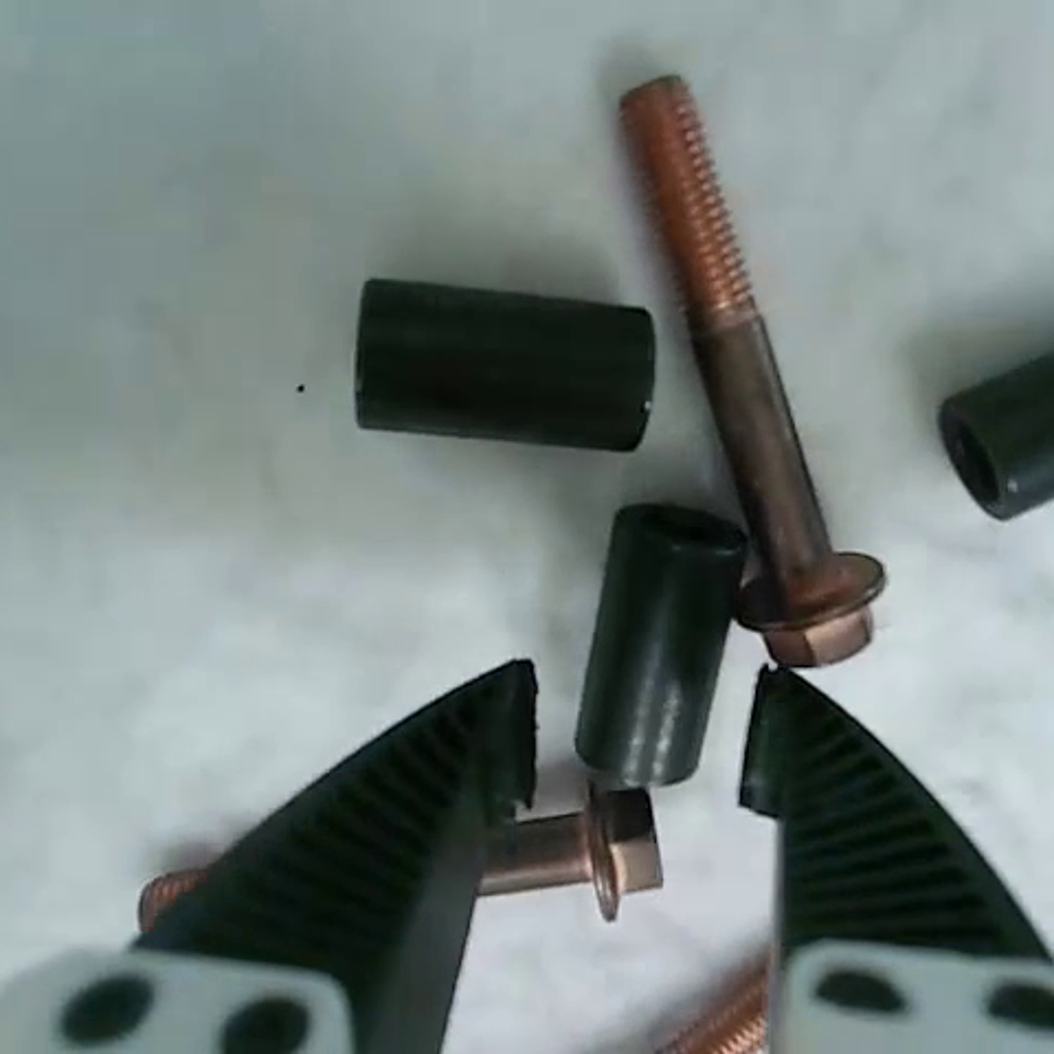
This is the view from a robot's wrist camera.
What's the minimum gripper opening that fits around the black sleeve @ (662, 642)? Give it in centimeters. 1.7 cm
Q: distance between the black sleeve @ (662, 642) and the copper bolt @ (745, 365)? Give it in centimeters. 3.7 cm
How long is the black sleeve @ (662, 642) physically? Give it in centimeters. 3.9 cm
